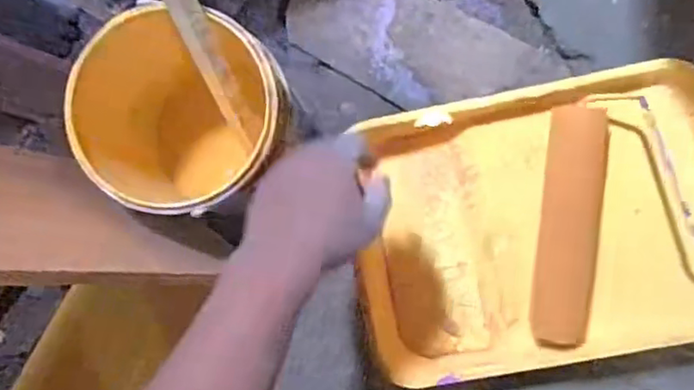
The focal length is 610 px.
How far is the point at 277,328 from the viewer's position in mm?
394

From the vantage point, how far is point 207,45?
1.859 ft

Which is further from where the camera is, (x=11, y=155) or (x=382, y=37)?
(x=382, y=37)

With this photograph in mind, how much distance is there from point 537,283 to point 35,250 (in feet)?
1.66

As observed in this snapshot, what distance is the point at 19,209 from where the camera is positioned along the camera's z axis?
62.3 cm

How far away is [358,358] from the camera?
711 millimetres

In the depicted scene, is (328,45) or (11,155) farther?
(328,45)

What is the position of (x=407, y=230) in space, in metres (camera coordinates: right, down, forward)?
(0.070, 0.041, 0.700)

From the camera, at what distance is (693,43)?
2.104 feet

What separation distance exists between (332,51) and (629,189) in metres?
0.38

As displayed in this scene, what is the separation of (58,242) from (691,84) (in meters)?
0.66

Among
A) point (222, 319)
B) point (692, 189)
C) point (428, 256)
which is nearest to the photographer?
point (222, 319)

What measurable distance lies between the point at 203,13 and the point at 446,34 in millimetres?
285

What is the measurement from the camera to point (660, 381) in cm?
66.5

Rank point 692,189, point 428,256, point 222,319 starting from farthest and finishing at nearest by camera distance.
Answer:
point 428,256
point 692,189
point 222,319

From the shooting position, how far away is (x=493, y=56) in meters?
0.70

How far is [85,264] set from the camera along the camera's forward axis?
696 millimetres

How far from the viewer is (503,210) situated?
65.3 cm

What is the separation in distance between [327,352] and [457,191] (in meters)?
0.24

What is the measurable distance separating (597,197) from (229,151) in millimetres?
399

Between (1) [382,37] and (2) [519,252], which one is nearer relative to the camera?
(2) [519,252]

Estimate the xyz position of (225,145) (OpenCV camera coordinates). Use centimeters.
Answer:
(-13.1, -5.4, 69.6)

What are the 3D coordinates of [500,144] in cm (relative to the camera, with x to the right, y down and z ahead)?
(16.5, -5.4, 64.8)
